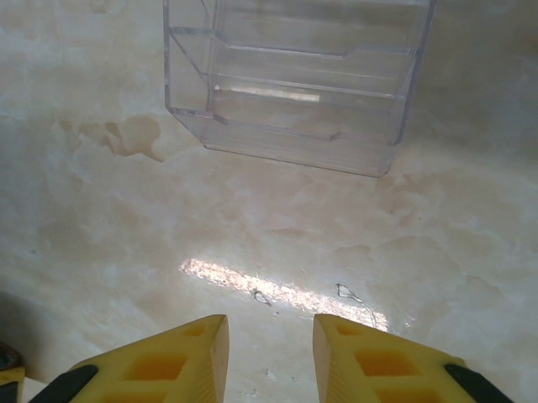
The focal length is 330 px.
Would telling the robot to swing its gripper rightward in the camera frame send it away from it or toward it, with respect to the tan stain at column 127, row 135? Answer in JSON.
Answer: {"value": "away from it"}
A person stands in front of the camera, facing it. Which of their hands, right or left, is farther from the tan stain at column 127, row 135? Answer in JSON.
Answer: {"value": "left"}
